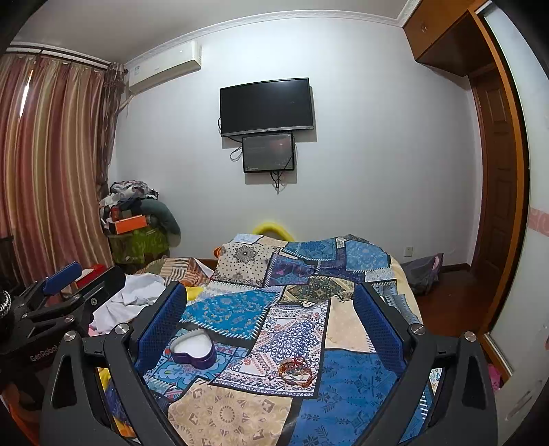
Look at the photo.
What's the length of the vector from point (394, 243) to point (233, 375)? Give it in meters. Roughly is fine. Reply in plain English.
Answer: Point (233, 375) lies at a distance from point (394, 243) of about 1.7 m.
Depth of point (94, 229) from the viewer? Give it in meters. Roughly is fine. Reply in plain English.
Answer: The depth at point (94, 229) is 1.4 m.
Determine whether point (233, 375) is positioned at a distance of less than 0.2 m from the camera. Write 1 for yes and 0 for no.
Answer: 0
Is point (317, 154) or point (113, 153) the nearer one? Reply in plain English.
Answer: Measured from the camera, the closer of point (317, 154) and point (113, 153) is point (317, 154).
